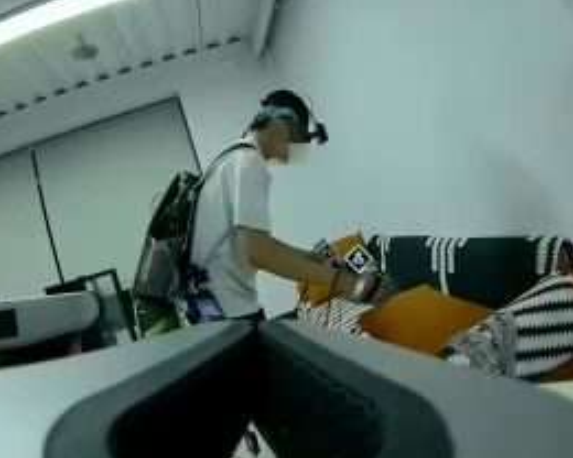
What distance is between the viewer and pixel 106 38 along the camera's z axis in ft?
6.50

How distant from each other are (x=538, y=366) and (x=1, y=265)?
3672mm

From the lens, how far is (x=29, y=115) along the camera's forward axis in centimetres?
241.4

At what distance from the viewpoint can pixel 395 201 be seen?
72.85 inches

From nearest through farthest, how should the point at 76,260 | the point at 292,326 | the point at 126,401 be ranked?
the point at 126,401, the point at 292,326, the point at 76,260

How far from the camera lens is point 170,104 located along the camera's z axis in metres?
2.77

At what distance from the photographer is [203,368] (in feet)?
0.29

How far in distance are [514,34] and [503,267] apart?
82.8 cm

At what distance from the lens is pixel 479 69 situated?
3.314ft

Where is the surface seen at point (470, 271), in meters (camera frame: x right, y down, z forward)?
(0.776, 0.201, 1.351)

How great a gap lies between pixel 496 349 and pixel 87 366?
1.00m

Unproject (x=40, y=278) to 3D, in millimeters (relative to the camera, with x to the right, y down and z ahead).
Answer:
(-2158, 523, 2571)

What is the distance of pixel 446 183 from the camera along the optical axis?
4.698ft

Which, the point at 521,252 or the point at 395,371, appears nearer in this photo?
the point at 395,371

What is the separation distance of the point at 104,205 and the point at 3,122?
129.4cm

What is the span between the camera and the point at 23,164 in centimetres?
250.7

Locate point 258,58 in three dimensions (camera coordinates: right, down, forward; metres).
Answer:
(-0.245, -1.582, 2.819)

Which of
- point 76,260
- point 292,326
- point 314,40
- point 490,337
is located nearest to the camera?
point 292,326

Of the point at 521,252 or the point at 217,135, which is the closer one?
the point at 521,252

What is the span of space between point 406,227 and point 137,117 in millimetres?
2415

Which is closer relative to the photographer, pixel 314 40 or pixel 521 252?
pixel 521 252

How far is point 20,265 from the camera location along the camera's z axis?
2.53 meters

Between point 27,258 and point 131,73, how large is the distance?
1941mm
